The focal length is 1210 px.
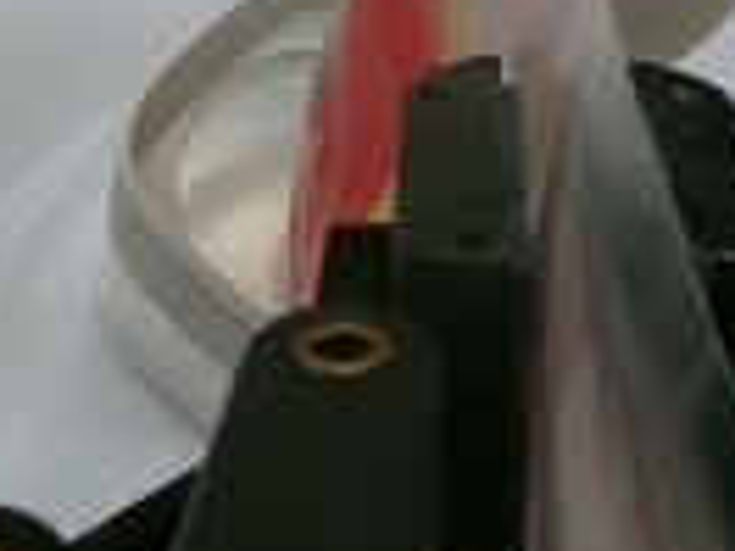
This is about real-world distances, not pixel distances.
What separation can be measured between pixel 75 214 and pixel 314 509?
0.270m

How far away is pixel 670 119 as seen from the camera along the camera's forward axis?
99 millimetres

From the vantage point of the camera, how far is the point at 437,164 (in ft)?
0.306

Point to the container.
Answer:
(214, 169)

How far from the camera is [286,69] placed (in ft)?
0.845

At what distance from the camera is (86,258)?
1.047ft

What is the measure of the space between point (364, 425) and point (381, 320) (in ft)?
0.035

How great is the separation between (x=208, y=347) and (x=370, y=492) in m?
0.182

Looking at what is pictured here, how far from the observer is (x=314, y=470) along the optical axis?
67 mm

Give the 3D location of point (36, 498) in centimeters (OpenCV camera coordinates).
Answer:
(-7.8, 5.2, 29.9)

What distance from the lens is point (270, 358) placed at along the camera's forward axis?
7.6 centimetres

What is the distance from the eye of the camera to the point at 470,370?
84 mm

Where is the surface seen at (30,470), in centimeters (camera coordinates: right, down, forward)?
(-8.0, 4.6, 30.1)

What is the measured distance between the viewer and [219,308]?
0.737 ft
